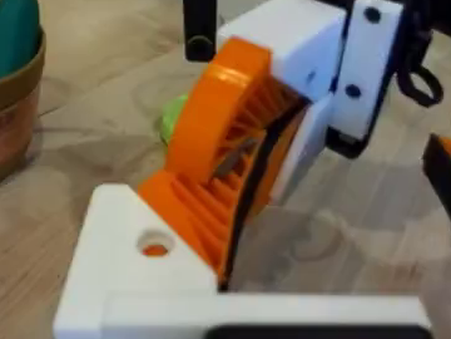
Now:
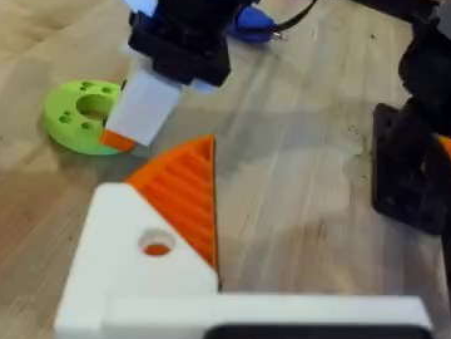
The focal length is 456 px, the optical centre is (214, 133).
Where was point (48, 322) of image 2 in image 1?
hidden
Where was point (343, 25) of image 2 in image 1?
out of view
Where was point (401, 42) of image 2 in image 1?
out of view
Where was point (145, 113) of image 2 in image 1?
hidden
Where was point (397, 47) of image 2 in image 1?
out of view
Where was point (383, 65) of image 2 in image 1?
out of view
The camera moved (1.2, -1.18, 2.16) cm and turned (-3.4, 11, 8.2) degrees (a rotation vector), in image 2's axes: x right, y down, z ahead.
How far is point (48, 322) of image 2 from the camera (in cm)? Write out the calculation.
In image 1: hidden, so can't triangulate
Estimated depth ≈ 27.1 cm
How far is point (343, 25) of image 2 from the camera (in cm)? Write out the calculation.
In image 1: out of view, so can't triangulate
Estimated depth ≈ 80.1 cm
